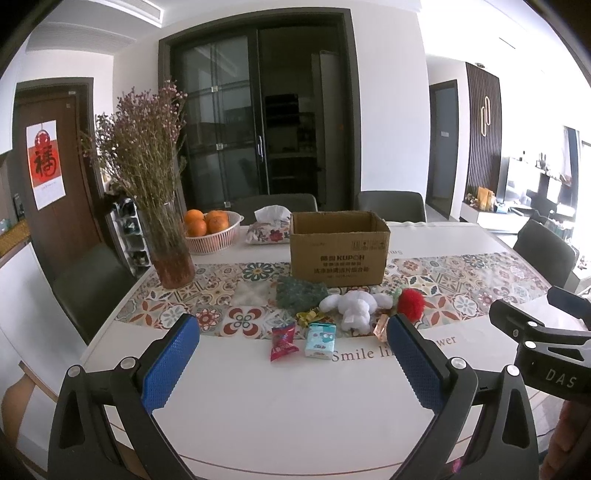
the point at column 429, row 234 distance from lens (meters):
0.79
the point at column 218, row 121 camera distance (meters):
1.53
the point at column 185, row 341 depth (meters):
0.09
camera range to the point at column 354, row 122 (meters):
1.40
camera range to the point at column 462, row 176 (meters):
2.26
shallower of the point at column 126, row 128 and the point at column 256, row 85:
point at column 126, row 128
